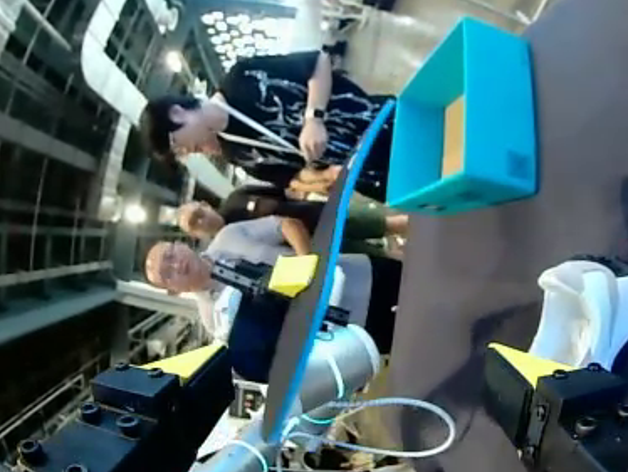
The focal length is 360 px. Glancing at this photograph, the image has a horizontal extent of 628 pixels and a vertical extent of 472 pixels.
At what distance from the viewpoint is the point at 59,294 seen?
4.572 m

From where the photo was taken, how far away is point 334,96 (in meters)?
1.059

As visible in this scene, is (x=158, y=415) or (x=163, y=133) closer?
(x=158, y=415)

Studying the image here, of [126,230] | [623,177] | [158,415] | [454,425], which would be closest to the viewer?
[158,415]

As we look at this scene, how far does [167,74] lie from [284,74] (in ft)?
20.534

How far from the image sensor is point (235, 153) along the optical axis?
115.4cm

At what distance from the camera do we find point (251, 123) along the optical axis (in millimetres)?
1077

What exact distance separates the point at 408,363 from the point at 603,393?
91.7 cm

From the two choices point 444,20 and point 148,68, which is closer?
point 444,20

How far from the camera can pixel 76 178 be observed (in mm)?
4728

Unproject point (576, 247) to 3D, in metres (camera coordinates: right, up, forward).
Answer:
(0.345, -0.019, 0.375)

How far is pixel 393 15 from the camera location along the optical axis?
478.3 cm

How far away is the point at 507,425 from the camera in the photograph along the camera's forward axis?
0.082 meters

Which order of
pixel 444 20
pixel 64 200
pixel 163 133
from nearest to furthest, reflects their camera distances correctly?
1. pixel 163 133
2. pixel 444 20
3. pixel 64 200

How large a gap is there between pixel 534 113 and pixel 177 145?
99.9 centimetres

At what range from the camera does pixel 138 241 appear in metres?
6.334

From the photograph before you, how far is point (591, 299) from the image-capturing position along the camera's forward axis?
0.258 m

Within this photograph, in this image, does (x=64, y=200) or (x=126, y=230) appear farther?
(x=126, y=230)

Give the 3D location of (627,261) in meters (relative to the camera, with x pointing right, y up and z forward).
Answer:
(0.352, -0.034, 0.285)

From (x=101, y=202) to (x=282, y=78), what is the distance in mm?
5376

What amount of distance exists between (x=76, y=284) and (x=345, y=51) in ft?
22.152

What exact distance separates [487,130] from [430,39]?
3.419 metres

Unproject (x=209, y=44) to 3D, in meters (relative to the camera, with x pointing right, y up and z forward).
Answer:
(-2.357, 4.009, 6.536)
